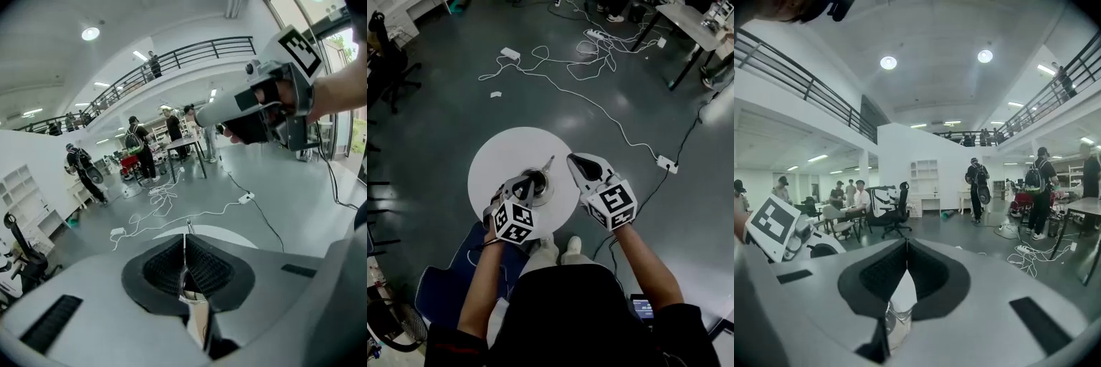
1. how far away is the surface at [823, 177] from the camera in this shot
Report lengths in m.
7.05 m
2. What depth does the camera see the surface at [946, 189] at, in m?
4.70 m
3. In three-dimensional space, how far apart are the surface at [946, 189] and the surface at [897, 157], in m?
2.59 m
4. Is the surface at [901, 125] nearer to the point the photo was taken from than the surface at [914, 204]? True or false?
false
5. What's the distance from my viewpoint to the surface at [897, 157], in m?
4.84 m
